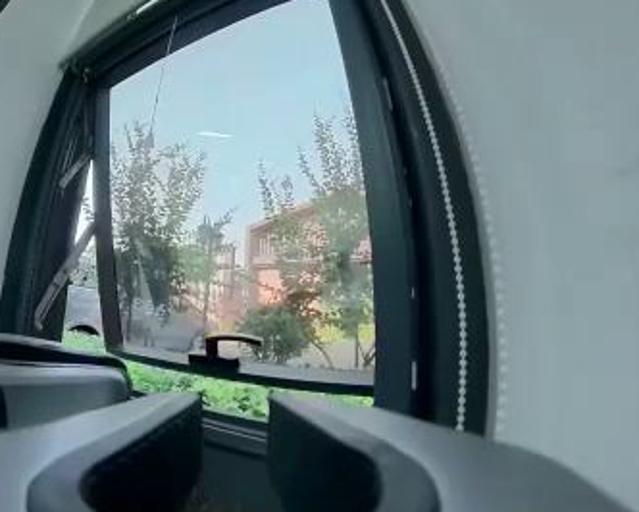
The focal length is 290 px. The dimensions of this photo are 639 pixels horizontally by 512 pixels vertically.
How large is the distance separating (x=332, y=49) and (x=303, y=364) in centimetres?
57.5

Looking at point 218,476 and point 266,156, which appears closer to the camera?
point 218,476

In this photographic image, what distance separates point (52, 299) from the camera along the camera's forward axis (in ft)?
1.516

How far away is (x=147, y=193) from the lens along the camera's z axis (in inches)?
22.75

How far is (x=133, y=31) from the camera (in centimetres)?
46.4

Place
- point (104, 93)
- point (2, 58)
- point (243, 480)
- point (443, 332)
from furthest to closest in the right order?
point (104, 93), point (2, 58), point (243, 480), point (443, 332)

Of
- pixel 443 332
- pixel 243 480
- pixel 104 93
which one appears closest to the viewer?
pixel 443 332

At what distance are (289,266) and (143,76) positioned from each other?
0.634m

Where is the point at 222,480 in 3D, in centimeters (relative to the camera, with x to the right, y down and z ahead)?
(-9.0, 24.6, 25.9)

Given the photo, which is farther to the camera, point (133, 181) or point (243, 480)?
point (133, 181)

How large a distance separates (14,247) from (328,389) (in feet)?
2.271

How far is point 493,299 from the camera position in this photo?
0.634ft

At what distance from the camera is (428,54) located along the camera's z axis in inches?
9.93

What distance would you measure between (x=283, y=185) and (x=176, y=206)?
24.7cm

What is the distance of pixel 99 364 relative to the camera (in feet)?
0.427

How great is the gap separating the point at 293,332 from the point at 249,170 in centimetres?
30.8

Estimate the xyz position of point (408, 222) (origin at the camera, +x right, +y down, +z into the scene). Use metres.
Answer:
(0.082, -0.030, 0.270)

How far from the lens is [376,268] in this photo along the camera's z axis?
0.267 m

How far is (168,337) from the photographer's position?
566 mm

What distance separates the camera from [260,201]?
51.8cm

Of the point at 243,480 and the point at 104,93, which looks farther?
the point at 104,93

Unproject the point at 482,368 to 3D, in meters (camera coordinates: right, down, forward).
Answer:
(0.116, 0.076, 0.196)
